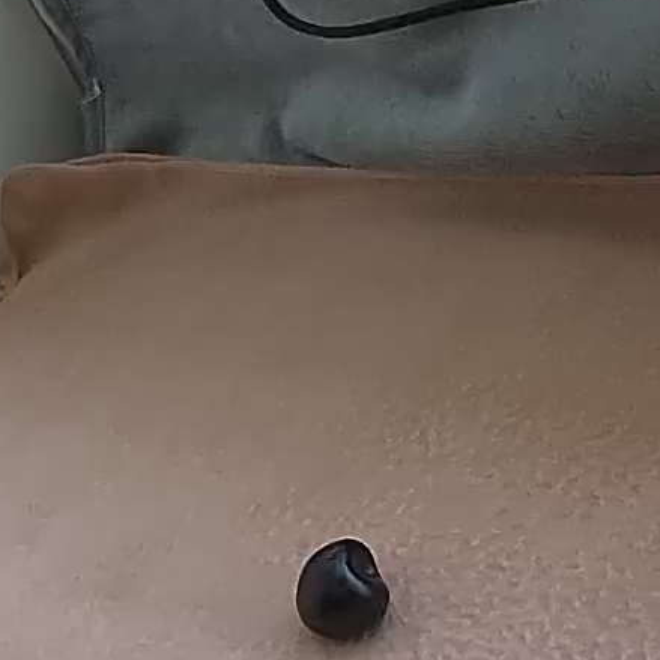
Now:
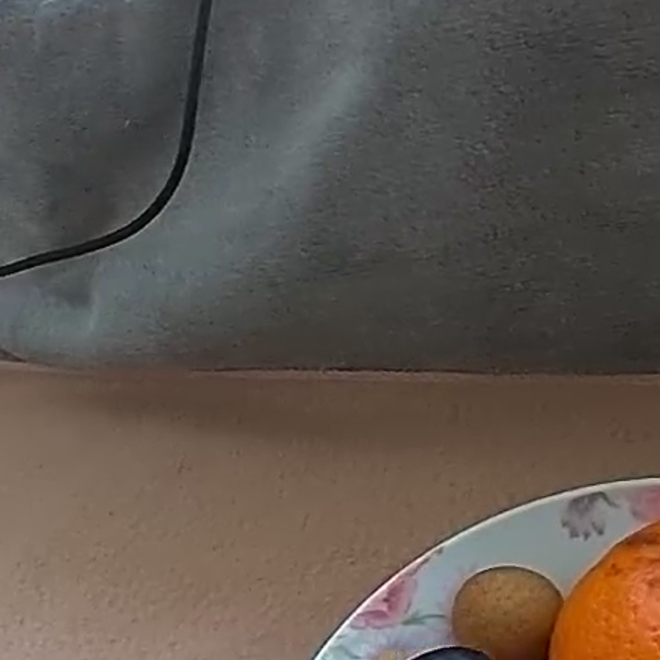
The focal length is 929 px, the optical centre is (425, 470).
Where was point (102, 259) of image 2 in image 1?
[502, 26]
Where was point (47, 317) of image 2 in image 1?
[388, 110]
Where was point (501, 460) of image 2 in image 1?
out of view
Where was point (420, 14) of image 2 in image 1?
out of view
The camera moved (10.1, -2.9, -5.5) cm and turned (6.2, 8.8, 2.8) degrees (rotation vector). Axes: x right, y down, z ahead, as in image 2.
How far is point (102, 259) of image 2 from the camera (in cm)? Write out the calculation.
Match in image 1: (502, 26)
Lens distortion: too large to triangulate
Estimated depth ~ 35.5 cm
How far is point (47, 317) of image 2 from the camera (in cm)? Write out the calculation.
Match in image 1: (388, 110)
Lens distortion: too large to triangulate
Estimated depth ~ 39.6 cm
